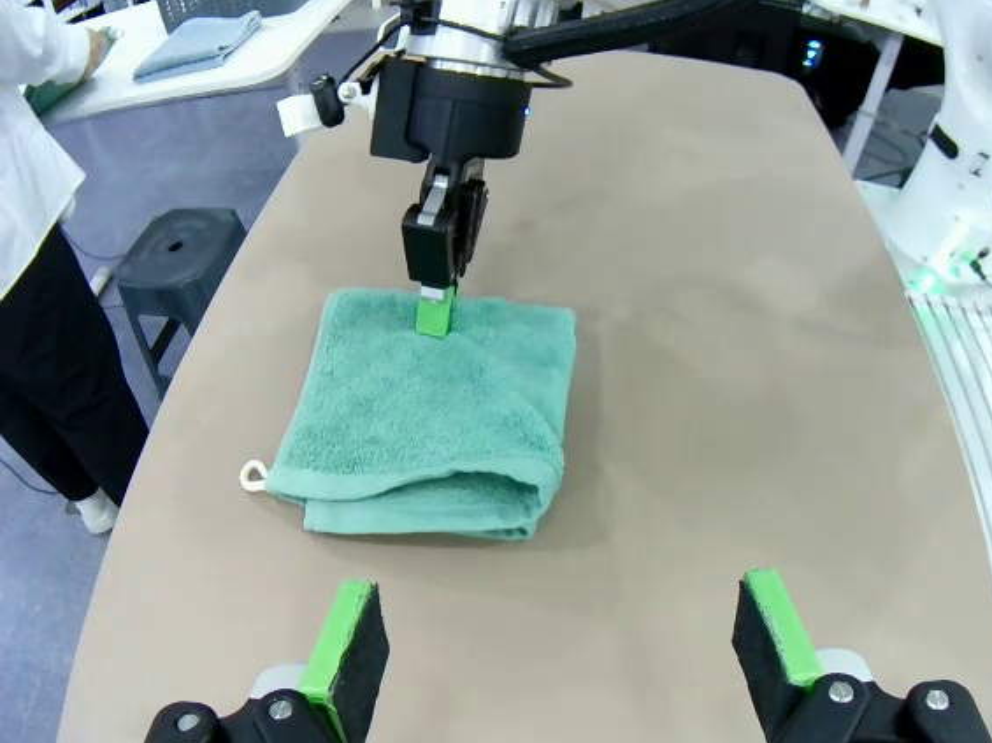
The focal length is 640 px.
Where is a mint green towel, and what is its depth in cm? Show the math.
Location: (441, 415)
Edge pixels: (298, 406), (564, 427)
Size in the image = sqrt((564 - 298)**2 + (427 - 406)**2) = 267 px
Physical size ~ 17.6 cm
Distance = focal length * physical size / size in the image = 640 * 17.6 / 267 = 42.2 cm
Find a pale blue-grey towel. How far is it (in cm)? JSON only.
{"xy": [199, 44], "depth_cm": 75.7}
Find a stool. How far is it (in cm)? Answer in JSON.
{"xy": [178, 255], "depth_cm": 117.0}
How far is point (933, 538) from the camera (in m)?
0.38
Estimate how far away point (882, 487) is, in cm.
40.0
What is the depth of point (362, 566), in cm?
34.9
